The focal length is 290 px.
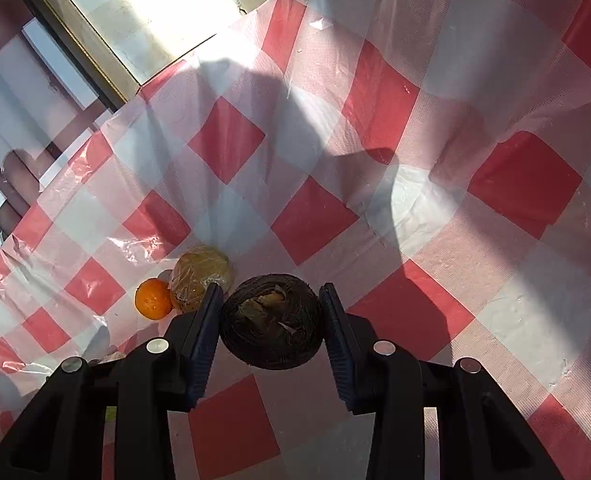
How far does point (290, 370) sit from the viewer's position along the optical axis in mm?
152

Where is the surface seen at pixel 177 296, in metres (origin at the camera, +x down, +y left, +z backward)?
(0.046, 0.093, -0.217)

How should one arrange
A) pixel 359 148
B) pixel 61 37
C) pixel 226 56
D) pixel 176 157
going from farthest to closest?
pixel 61 37
pixel 176 157
pixel 226 56
pixel 359 148

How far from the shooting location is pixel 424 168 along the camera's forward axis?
0.158 meters

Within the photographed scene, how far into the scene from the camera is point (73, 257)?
9.71 inches

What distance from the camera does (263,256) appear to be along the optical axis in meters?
0.234

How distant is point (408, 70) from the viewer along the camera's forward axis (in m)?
0.113

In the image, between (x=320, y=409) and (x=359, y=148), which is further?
(x=359, y=148)

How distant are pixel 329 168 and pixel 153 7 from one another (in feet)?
1.195

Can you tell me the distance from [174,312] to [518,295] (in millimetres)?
256

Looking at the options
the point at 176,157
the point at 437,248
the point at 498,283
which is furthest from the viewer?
the point at 176,157

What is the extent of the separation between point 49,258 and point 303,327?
0.295 m

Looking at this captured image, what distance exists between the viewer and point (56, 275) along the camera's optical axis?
24.3 cm

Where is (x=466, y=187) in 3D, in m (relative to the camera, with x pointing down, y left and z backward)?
(-0.029, -0.100, -0.148)

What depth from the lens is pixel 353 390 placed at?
70mm

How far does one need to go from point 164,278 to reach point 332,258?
0.588 feet

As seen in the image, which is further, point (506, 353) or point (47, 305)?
point (47, 305)

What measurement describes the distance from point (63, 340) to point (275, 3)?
42.7cm

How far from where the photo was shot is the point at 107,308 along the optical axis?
0.913 ft

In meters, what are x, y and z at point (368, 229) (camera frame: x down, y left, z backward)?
(-0.007, -0.049, -0.195)

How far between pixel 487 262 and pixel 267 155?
0.183 metres

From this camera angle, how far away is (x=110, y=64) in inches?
12.20

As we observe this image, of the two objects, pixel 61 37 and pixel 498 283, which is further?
pixel 61 37
